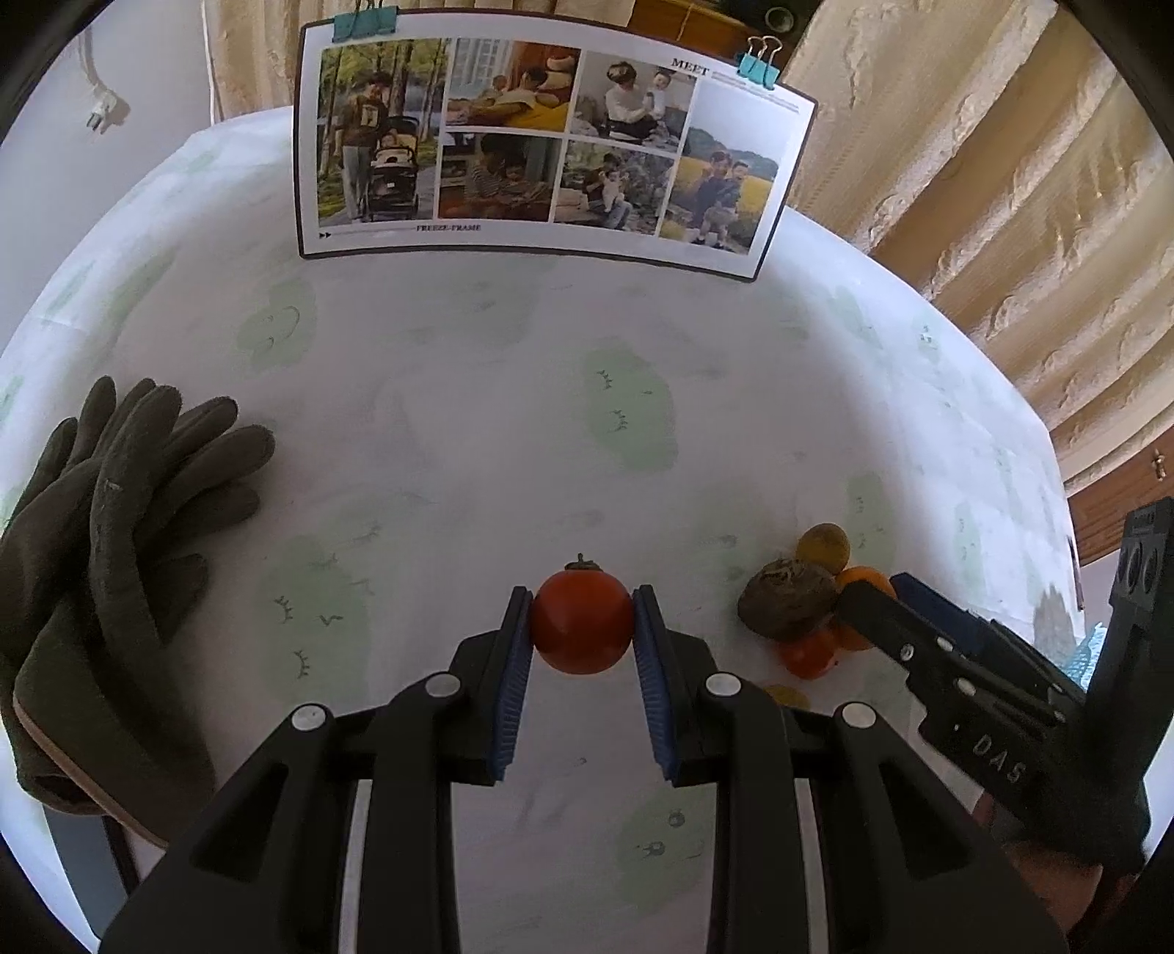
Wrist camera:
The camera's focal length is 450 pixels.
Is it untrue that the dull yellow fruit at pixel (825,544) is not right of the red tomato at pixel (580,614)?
yes
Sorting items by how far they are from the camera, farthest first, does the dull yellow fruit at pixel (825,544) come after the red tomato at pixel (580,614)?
no
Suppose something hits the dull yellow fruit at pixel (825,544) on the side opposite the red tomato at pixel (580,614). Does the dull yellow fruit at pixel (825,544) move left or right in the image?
left
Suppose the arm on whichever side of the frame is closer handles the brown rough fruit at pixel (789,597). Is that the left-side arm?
no
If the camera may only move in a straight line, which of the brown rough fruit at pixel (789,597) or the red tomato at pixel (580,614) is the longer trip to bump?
the brown rough fruit
